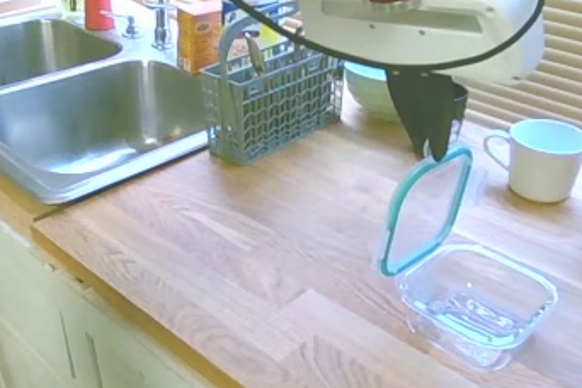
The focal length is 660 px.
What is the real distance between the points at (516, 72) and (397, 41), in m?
0.10
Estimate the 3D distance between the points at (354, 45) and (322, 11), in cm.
3.8
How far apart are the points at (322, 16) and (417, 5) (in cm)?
9.3
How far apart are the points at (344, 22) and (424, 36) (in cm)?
7.3
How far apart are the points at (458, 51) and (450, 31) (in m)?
0.02
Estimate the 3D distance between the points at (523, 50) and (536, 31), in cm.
1.9
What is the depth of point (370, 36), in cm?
52.1
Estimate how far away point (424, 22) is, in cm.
47.8
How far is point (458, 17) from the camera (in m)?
0.46
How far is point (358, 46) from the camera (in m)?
0.54
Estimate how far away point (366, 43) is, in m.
0.53
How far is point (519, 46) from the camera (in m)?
0.44
